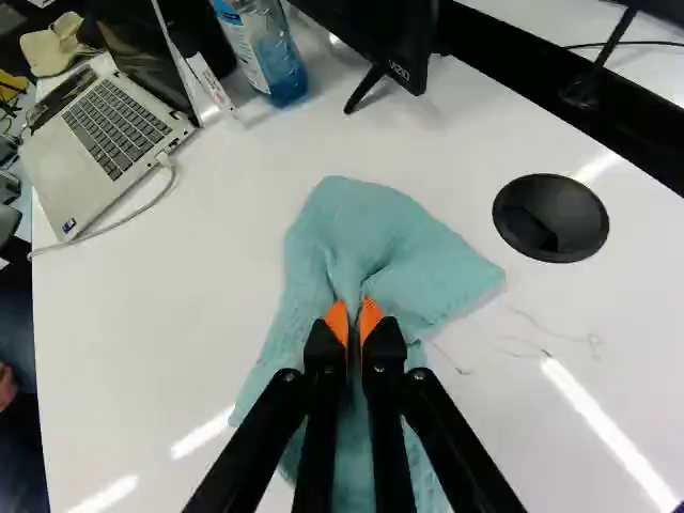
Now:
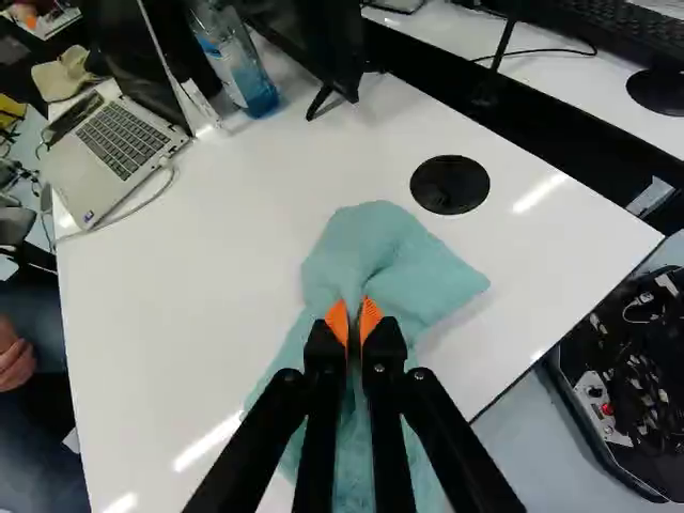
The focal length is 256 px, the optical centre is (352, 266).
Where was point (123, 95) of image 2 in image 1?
[119, 72]
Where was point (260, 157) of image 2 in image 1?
[285, 160]
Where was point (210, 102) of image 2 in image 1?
[222, 83]
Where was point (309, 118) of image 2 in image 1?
[348, 110]
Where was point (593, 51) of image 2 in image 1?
out of view
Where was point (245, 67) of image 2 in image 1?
[270, 40]
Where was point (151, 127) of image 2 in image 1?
[149, 113]
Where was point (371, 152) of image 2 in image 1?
[435, 162]
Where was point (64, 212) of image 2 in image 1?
[43, 218]
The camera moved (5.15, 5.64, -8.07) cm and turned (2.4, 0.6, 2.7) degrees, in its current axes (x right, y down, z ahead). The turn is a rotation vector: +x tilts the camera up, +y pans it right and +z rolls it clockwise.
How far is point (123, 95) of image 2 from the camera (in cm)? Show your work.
In image 1: (119, 72)
Lens distortion: too large to triangulate
Depth by eye ≈ 53.8 cm
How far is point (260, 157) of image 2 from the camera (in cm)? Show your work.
In image 1: (285, 160)
Lens distortion: small
Without the rotation = (285, 160) rotated by (-2.4, -0.6, -2.7) degrees = (279, 175)
Shift in x = 279 - 260 = 19 px
Pixels from centre = 279 - 352 = -73 px
Depth = (focal length × move right - pixels from centre × move ahead) / shift = (256 × 5.15 - (-73) × (-8.07)) / 19 = (1318.4 - 589.11) / 19 = 729.29 / 19 = 38.4 cm
